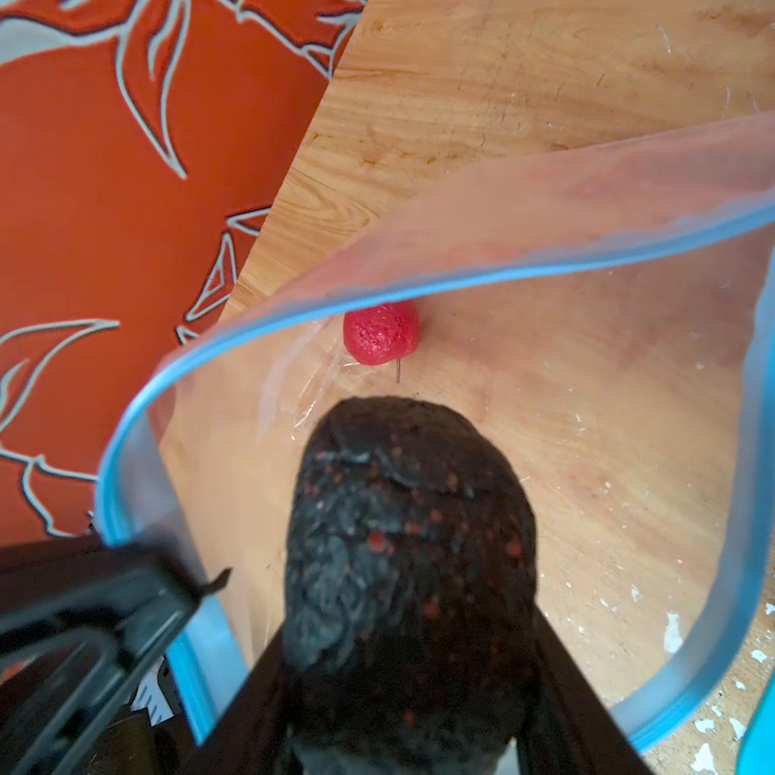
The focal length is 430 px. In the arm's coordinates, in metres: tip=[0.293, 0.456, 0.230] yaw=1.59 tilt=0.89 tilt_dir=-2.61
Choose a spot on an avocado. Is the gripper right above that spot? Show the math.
Avocado: at (407, 537)
Going straight down, the gripper lands at: (584, 544)
Error right in the image ≈ 0.018 m (as if seen from straight overhead; perspective puts the point's pixel left of the landing spot)
Error up in the image ≈ 0.019 m
Image right, in the arm's axes = (cos(yaw), sin(yaw)) = (cos(1.59), sin(1.59)) = (-0.019, 1.000)
Image up, in the arm's axes = (-sin(yaw), cos(yaw)) = (-1.000, -0.019)
Move = error right × image right + error up × image up = 0.018 × (-0.019, 1.000) + 0.019 × (-1.000, -0.019) = (-0.019, 0.018) m
New position = tip + move = (0.293, 0.456) + (-0.019, 0.018) = (0.274, 0.474) m
Distance to move = √((-0.019)² + 0.018²) = 0.026 m
Lined up (within 0.02 m)? 0.026 ≥ 0.02, so no
